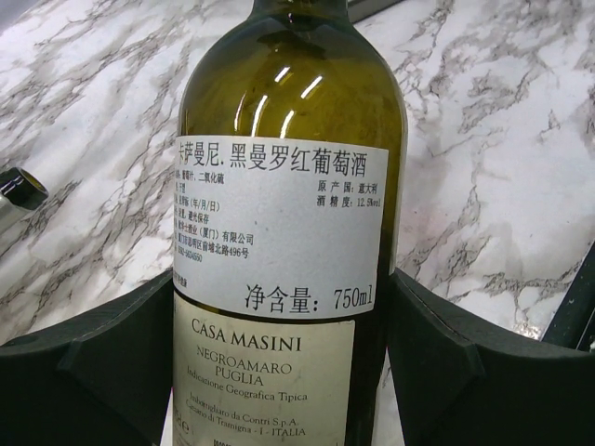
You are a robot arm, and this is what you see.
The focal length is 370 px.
**If a flash went off at the camera, which object would its light reach first, the labelled bottle at x=290, y=141 or the black cap at x=23, y=190?
1) the labelled bottle
2) the black cap**
1)

**After turning the image 90 degrees clockwise, is the black cap at x=23, y=190 above or below the labelled bottle at x=290, y=141?
1) above
2) below**
1)

**In the horizontal range covered by the labelled bottle at x=290, y=141 and the black cap at x=23, y=190, is the labelled bottle at x=290, y=141 at the right or left end?
1) left
2) right**
2)

